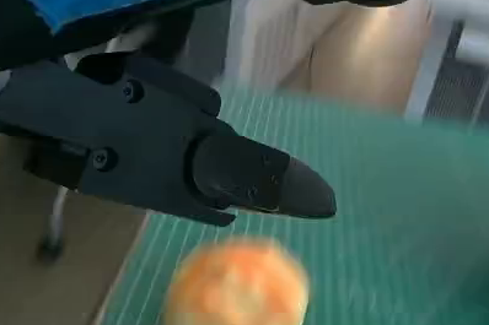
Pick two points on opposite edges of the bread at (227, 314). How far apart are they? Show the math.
Actual size ~ 6.8 cm
Endpoints: (164, 314), (304, 314)
Size in the image = 304 - 164 = 140 px
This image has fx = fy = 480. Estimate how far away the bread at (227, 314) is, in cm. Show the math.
Distance = focal length * actual size / size in the image = 480 * 6.8 / 140 = 23.3 cm
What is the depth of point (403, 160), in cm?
45.9
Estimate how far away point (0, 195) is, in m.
0.316
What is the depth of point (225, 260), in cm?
23.9
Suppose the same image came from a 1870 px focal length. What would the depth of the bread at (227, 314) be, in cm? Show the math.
Distance = focal length * actual size / size in the image = 1870 * 6.8 / 140 = 90.8 cm
